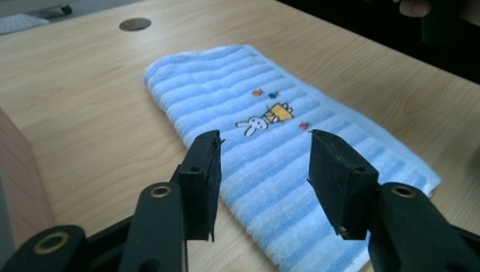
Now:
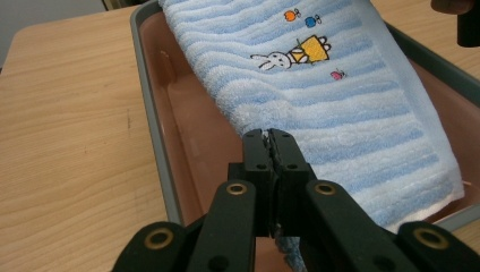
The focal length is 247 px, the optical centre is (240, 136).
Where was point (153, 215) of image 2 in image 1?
out of view
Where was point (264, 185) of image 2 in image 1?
on the gripper
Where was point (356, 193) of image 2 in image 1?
out of view
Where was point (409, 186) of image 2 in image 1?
out of view
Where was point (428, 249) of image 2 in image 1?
on the gripper
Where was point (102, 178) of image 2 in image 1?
out of view
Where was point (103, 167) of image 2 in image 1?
out of view
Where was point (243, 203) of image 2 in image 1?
on the gripper
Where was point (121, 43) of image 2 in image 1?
out of view
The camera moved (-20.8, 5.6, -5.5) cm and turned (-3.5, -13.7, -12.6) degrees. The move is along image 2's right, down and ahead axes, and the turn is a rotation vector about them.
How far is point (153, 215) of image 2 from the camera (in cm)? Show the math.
Match in image 1: out of view, so can't triangulate
Estimated depth ≈ 19.6 cm
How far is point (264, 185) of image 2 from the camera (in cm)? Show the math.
Match in image 1: it moves with the camera, so can't triangulate
Estimated depth ≈ 8.0 cm
